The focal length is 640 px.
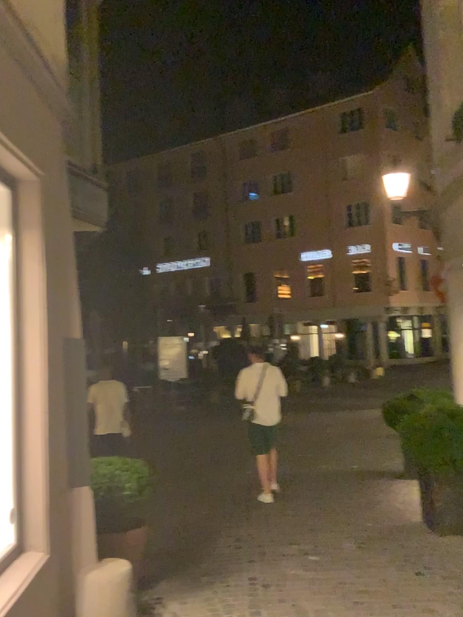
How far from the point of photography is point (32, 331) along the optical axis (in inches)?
153

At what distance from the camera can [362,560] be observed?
5.01m

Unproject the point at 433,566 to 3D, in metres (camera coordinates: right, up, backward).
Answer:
(1.52, -1.93, -4.87)

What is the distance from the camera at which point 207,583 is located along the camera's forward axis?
15.5ft

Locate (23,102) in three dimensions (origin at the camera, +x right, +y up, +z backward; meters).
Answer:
(-1.10, 1.09, -3.30)

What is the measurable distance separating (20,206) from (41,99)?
2.10 feet

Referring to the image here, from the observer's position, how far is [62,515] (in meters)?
4.00

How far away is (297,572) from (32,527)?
211 cm

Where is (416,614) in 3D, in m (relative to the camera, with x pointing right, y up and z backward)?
(1.16, -1.93, -4.11)

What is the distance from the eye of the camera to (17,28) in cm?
322

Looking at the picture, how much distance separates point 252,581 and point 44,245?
286 centimetres

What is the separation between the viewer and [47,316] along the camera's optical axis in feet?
13.0

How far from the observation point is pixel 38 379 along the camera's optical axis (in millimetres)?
3900

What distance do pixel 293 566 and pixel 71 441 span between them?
2055 mm

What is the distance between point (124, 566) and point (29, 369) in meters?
1.41

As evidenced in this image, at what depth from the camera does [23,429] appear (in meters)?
3.80

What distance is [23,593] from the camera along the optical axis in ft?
10.4
